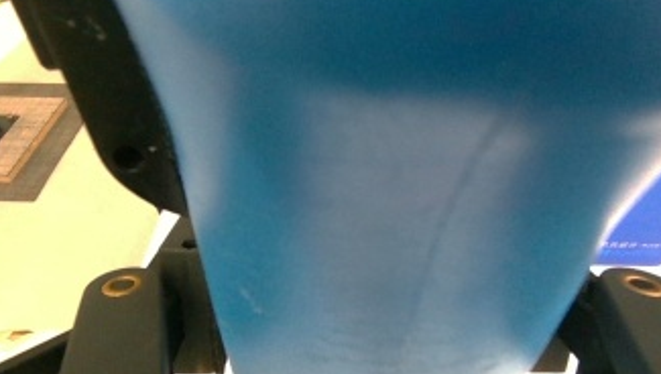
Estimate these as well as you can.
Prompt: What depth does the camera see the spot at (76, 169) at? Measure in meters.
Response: 0.416

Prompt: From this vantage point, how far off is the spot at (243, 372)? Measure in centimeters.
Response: 7.9

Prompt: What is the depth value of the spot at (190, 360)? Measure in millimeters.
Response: 81

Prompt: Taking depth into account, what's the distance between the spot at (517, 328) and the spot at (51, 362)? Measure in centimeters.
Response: 7.0

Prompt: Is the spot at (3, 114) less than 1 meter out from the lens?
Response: yes

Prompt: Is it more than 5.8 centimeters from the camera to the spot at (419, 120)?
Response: no

